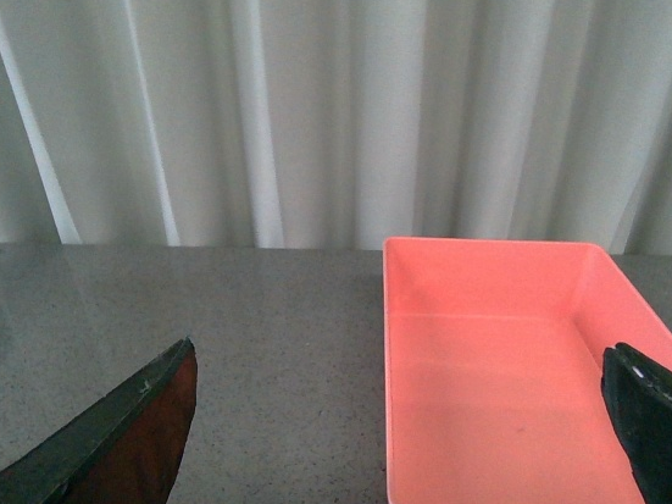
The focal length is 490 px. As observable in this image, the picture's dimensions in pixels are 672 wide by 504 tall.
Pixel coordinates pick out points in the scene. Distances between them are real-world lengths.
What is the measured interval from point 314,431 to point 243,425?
0.07 m

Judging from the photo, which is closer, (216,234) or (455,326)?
(455,326)

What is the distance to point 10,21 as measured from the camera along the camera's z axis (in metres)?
0.57

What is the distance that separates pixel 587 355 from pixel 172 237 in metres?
0.58

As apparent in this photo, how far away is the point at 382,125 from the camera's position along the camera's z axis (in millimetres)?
631

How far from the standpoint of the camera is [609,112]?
607 millimetres

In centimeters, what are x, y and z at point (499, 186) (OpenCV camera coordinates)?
(22.1, -8.9, 64.8)

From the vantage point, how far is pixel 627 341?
0.45 metres

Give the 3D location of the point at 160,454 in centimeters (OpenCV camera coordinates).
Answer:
(-3.1, 3.5, 8.6)

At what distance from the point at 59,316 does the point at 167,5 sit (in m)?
0.40

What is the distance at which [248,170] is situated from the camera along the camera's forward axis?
2.300 ft

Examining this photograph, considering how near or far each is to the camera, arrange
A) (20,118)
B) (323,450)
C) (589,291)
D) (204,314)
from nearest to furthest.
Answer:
1. (323,450)
2. (589,291)
3. (204,314)
4. (20,118)

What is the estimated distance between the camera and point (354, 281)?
65.1 cm

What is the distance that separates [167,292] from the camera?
0.63 metres

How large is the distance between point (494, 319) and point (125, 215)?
1.860 ft

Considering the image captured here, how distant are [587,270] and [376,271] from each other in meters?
0.27

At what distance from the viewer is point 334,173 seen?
27.52 inches

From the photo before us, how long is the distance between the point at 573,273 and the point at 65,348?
57.2 centimetres

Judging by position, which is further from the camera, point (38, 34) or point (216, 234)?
point (216, 234)

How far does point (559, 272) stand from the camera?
0.54 metres

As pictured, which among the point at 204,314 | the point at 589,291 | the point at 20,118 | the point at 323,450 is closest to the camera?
the point at 323,450

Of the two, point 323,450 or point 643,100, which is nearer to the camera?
point 323,450

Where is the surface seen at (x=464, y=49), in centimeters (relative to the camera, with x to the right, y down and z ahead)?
(15.9, -25.2, 59.3)
